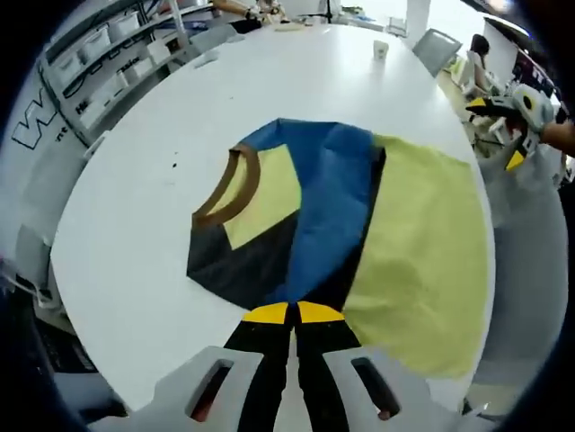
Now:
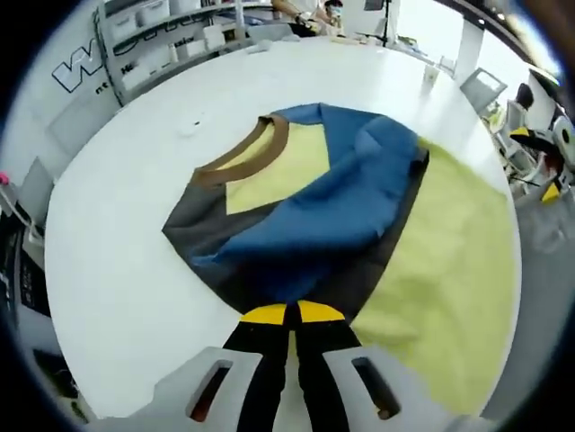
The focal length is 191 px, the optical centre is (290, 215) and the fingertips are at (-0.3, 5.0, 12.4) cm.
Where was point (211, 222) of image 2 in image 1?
[223, 259]
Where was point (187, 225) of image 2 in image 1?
[205, 266]
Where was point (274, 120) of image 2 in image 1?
[243, 151]
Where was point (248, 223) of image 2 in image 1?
[252, 253]
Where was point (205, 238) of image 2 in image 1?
[224, 273]
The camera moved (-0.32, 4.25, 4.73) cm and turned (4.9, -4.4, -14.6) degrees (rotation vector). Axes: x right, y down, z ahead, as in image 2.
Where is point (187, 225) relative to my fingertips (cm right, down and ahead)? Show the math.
In image 1: (205, 266)
Lens distortion: too large to triangulate
Estimated depth ≈ 15.6 cm
Right of the camera ≈ -9.4 cm
Down from the camera ≈ 0.9 cm
Offset = (right, down, depth) − fingertips = (-9.4, 0.9, 15.6) − (-0.3, 5.0, 12.4) = (-9.1, -4.1, 3.2) cm
If I closed now, would that point be between the fingertips? no
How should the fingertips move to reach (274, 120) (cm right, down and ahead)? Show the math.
In image 1: (243, 151)
Lens distortion: too large to triangulate
Estimated depth ≈ 23.1 cm
Right of the camera ≈ -2.2 cm
Down from the camera ≈ -12.7 cm
Offset = (right, down, depth) − fingertips = (-2.2, -12.7, 23.1) − (-0.3, 5.0, 12.4) = (-1.9, -17.7, 10.7) cm
If I closed now, would that point be between the fingertips? no
